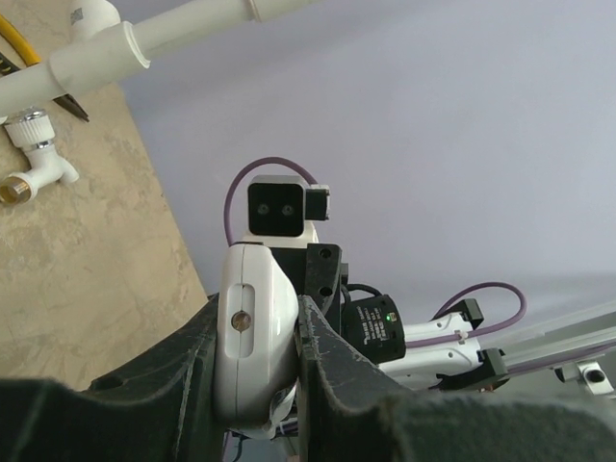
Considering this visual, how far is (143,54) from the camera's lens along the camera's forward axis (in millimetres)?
289

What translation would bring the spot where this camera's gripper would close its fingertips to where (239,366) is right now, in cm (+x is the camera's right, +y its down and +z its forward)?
(-0.1, 0.7, -4.8)

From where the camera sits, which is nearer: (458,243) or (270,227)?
(270,227)

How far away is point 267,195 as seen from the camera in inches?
11.87

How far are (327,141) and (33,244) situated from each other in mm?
494

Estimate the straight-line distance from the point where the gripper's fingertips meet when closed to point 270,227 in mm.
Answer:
163

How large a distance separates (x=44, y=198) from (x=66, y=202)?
1.36 inches

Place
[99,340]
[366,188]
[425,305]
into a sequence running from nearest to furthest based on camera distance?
[99,340] → [366,188] → [425,305]

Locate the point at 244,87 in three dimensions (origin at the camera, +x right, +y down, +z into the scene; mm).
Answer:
(-109, -247, 707)

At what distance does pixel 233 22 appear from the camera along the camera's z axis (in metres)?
0.284

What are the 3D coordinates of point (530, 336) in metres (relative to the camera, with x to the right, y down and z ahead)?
(0.455, 0.216, 0.862)

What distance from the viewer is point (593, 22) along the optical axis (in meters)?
0.693

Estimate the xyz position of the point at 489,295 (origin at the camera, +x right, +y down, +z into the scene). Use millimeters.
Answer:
(361, 128, 840)

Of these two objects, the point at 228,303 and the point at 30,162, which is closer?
the point at 228,303

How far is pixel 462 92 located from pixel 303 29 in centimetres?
28.9

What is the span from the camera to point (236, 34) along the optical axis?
26.90 inches

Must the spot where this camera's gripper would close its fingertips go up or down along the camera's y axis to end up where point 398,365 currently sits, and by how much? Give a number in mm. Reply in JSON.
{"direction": "down", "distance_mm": 118}

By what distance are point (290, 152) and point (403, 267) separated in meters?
0.308

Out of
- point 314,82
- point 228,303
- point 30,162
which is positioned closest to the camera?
point 228,303

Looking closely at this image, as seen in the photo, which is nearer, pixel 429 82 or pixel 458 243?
pixel 429 82

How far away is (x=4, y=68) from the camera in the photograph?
15.32 inches

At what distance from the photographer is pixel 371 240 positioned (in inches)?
30.88

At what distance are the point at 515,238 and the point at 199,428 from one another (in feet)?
2.711

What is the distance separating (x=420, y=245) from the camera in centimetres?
79.4

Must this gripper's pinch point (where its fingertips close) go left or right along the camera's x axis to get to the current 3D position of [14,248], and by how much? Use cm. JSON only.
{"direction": "left", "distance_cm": 23.9}

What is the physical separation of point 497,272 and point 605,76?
0.380 m

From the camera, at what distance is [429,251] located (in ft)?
2.619
